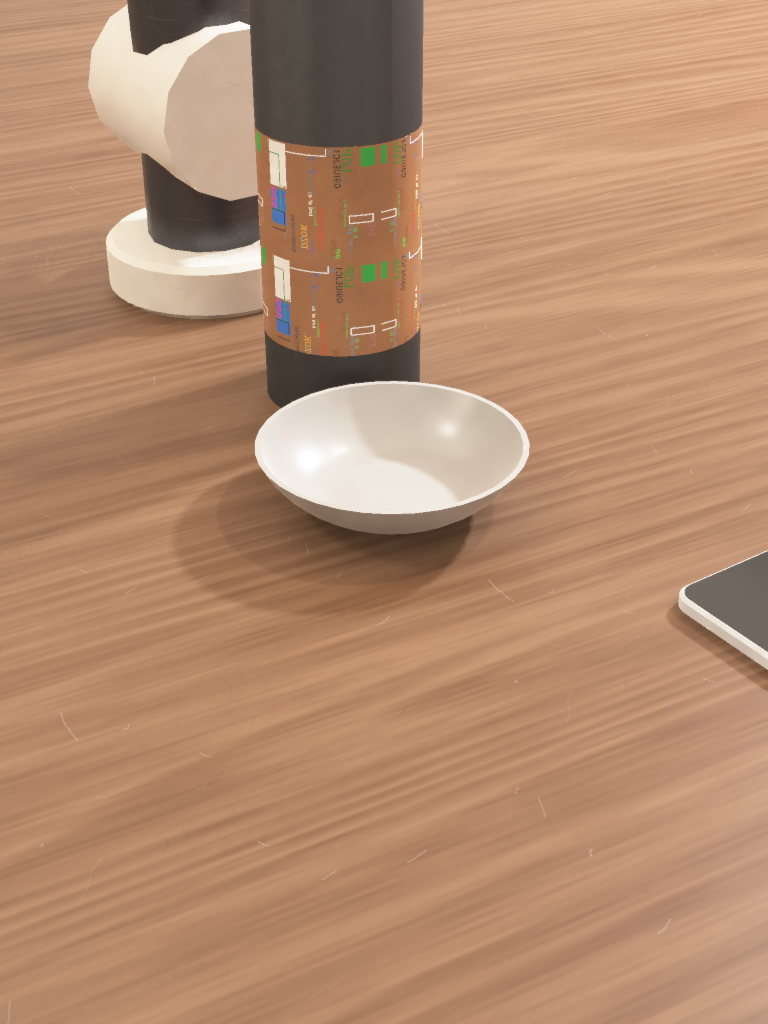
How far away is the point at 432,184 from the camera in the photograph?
1.172 meters

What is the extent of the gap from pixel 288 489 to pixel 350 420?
101 mm

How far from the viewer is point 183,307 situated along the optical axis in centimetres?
95.2

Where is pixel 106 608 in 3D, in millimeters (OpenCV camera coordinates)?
(-125, 44, 688)

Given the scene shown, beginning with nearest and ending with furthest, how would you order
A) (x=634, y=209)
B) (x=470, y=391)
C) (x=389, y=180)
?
(x=389, y=180) → (x=470, y=391) → (x=634, y=209)

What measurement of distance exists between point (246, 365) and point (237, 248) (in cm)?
10.4

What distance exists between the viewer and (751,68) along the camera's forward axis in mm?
1449

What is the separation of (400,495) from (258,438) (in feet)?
0.251

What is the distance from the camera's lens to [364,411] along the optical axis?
807 mm

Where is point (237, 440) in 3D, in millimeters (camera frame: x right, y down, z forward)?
(-79, -39, 823)

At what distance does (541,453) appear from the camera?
0.809 metres

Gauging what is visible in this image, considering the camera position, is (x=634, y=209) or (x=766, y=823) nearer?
(x=766, y=823)

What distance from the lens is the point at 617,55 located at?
4.889ft

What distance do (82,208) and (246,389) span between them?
13.05 inches

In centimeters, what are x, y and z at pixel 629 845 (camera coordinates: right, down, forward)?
(9.0, 12.2, 55.8)

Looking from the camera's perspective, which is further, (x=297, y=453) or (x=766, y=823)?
(x=297, y=453)

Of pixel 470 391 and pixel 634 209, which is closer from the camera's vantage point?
pixel 470 391

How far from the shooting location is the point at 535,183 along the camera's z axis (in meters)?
1.173

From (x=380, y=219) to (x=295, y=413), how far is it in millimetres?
109

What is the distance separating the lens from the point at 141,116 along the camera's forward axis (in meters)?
0.907

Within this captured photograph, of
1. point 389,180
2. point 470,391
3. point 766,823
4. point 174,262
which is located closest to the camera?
point 766,823

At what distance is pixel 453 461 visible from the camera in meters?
0.789

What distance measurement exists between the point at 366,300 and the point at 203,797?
32.0 cm
